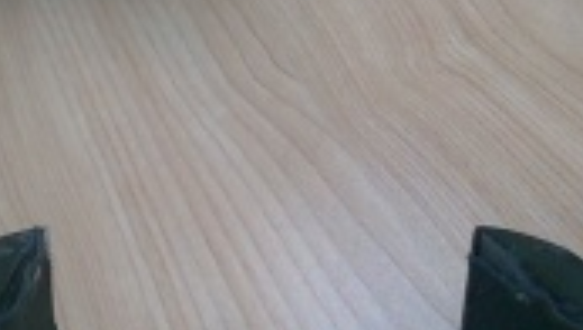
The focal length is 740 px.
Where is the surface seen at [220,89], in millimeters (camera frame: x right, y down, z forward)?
(-27, -28, 274)

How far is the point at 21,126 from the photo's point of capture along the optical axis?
271 millimetres

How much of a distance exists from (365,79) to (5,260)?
0.654 ft

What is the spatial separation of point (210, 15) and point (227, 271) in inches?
5.14

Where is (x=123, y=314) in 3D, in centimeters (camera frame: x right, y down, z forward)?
(-5.0, 4.4, 20.8)

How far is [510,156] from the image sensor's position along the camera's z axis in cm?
24.0

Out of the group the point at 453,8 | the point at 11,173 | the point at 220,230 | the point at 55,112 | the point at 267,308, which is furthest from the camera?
the point at 453,8

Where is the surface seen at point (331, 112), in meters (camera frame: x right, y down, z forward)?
(0.013, -0.018, 0.260)

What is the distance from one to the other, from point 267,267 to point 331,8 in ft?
0.42

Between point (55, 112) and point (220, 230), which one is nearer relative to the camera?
point (220, 230)

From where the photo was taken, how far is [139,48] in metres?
0.30

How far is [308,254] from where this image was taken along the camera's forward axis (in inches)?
8.63

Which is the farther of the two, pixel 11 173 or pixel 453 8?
pixel 453 8

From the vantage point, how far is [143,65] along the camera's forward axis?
0.29 metres

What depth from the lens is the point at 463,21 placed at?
11.36 inches

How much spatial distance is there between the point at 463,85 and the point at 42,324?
20.4cm

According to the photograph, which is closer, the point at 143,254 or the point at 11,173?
the point at 143,254

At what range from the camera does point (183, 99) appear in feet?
0.89

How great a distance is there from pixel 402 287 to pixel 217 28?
0.14 meters

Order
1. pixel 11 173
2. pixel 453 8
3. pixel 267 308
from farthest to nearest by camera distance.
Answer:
1. pixel 453 8
2. pixel 11 173
3. pixel 267 308

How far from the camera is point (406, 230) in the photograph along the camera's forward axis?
0.22m

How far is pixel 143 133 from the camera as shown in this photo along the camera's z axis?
262 mm

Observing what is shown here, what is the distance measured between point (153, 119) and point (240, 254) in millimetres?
72
